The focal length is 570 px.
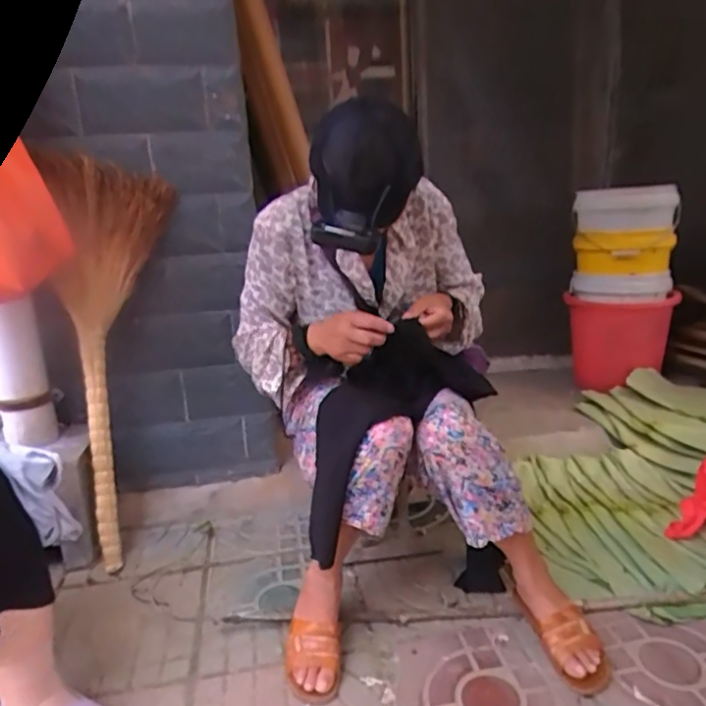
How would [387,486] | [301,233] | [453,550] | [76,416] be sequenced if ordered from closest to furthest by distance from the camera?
[387,486] → [301,233] → [453,550] → [76,416]

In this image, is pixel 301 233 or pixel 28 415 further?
pixel 28 415

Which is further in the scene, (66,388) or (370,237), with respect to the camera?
(66,388)

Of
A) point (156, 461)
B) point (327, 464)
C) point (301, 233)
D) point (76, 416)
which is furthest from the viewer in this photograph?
point (156, 461)

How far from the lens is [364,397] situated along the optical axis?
0.920 meters

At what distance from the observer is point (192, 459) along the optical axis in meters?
1.559

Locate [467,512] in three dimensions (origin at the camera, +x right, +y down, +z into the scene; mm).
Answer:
(174, 241, 872)

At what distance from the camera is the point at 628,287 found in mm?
1832

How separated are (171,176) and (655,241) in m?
1.368

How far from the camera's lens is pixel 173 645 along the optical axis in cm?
101.7

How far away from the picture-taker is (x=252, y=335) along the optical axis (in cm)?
107.7

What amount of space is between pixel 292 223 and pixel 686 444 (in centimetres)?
120.7

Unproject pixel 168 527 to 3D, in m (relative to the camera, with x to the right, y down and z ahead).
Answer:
(-0.448, 0.424, 1.399)

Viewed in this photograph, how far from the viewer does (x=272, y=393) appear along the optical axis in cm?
102.6

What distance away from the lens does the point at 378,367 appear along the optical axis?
3.398ft

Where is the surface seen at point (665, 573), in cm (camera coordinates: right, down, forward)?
(58.1, 41.1, 106.8)

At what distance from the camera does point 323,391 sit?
40.11 inches

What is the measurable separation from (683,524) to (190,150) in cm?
140.4

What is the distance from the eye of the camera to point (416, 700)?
86.7cm

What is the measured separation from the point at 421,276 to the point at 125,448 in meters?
0.935

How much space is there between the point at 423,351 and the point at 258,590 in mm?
599

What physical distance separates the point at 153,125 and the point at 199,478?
3.044 feet
